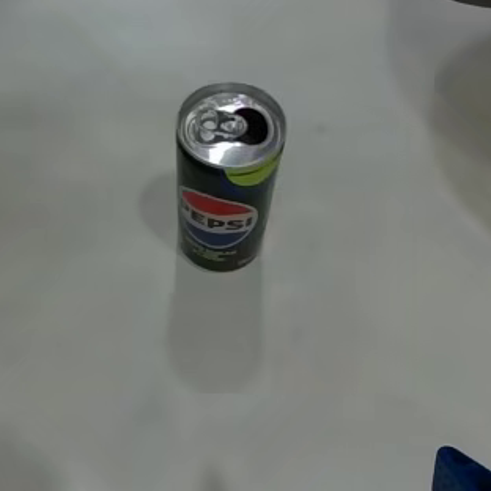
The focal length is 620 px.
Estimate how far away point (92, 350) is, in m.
0.341
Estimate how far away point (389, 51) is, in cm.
45.3
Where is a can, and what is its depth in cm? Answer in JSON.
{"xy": [227, 151], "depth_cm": 28.1}
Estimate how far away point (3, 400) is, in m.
0.327
